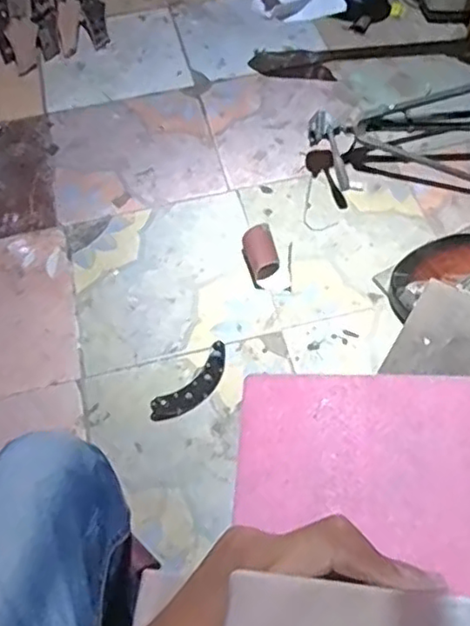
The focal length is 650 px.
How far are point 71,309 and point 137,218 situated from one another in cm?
26.3

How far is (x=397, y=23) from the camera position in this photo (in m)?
1.782

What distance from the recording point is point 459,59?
1.668m

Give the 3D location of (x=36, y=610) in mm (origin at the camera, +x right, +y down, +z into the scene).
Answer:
(-158, 237, 544)

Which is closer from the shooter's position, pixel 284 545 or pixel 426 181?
pixel 284 545

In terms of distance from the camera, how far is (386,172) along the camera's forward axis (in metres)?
1.506

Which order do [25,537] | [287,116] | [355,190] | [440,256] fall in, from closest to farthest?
[25,537]
[440,256]
[355,190]
[287,116]

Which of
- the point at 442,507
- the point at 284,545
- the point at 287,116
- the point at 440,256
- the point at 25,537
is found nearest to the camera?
the point at 284,545

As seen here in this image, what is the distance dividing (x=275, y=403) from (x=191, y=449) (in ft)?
1.461

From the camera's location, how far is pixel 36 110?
1677 mm

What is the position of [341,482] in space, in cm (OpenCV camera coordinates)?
(12.0, 18.6, 72.8)

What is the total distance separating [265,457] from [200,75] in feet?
4.228

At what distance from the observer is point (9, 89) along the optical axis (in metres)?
1.733

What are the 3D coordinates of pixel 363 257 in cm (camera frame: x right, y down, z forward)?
(27.8, -12.2, 137.9)

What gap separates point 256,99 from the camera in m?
1.669

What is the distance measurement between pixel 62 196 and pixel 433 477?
43.93 inches

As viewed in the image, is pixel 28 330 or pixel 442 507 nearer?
pixel 442 507

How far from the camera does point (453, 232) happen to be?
139.5 centimetres

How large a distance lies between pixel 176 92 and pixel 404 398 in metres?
1.221

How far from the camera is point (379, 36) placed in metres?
1.782

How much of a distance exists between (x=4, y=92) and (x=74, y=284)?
688mm

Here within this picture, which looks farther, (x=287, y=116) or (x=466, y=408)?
(x=287, y=116)

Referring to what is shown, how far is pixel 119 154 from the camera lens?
5.183ft
